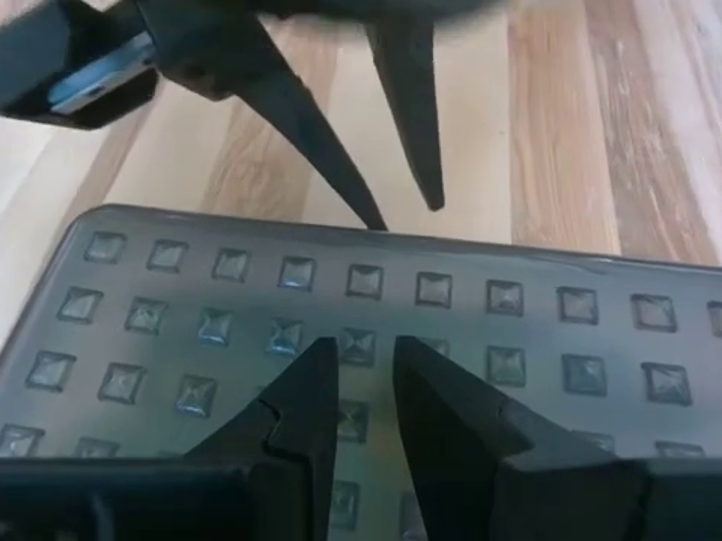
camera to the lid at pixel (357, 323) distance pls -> The camera is 14 cm from the lid at pixel (357, 323).
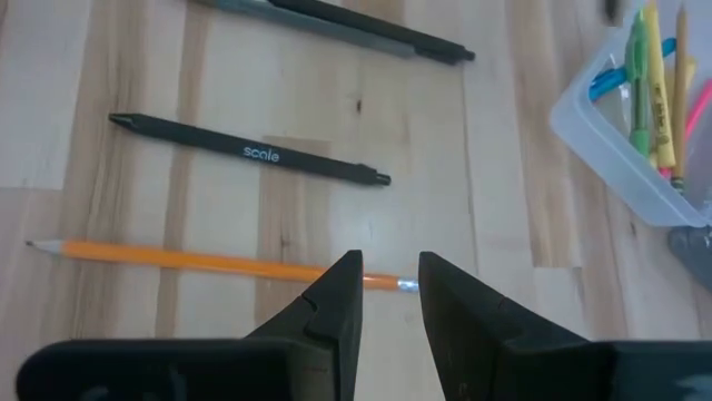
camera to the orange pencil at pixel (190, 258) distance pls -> The camera is 17 cm from the orange pencil at pixel (190, 258).
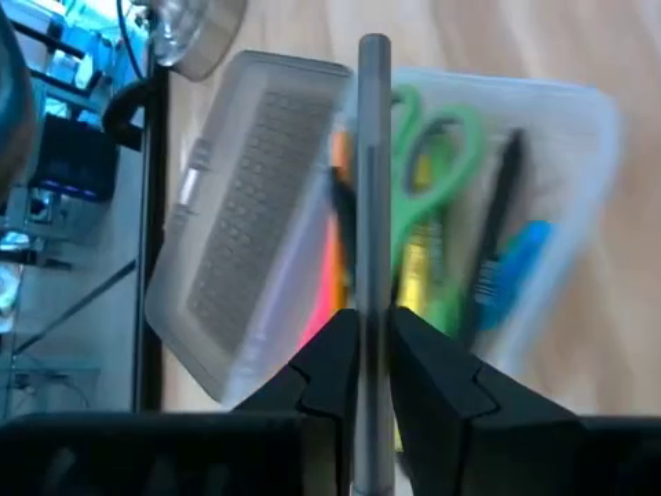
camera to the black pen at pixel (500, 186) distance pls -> The camera is 19 cm from the black pen at pixel (500, 186).
